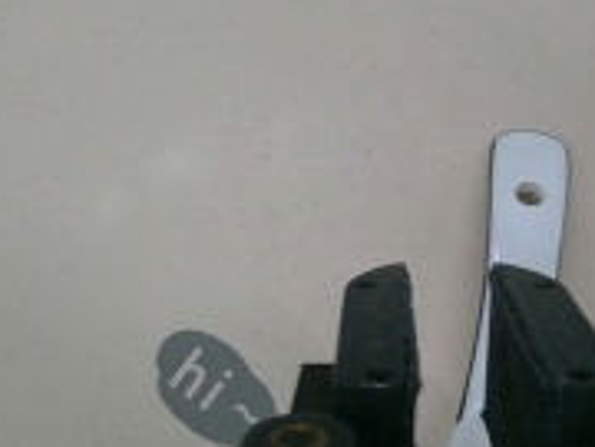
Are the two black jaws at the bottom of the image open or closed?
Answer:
The two black jaws are open.
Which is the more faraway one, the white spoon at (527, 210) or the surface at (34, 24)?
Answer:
surface at (34, 24)
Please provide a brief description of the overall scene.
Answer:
The view shows a plain, pale beige surface with a dark gripper reaching in from the bottom edge. A white handle with a hole near its end lies on the right, and a grey rounded shape bearing the text "hi ~" is visible at the lower left.
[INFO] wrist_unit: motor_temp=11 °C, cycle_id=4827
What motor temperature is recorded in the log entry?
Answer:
The recorded motor temperature is 11 °C.
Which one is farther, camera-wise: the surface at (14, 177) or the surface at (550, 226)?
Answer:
surface at (14, 177)
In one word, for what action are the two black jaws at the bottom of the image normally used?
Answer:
Grasping
